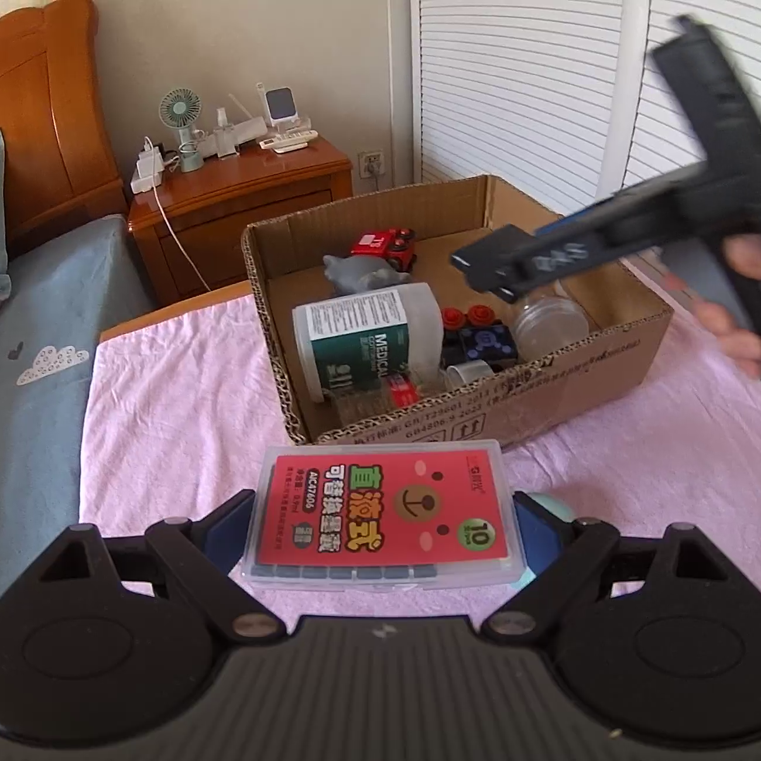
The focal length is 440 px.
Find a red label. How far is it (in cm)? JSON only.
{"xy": [396, 508], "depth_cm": 13.3}
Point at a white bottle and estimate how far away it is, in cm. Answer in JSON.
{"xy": [357, 339], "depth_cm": 24.0}
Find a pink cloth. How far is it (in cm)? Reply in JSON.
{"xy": [182, 413], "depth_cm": 30.6}
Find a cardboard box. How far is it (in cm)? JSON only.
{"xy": [513, 405], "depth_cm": 23.3}
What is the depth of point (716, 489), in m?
0.237
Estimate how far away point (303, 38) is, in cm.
87.0
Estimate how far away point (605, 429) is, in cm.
27.8
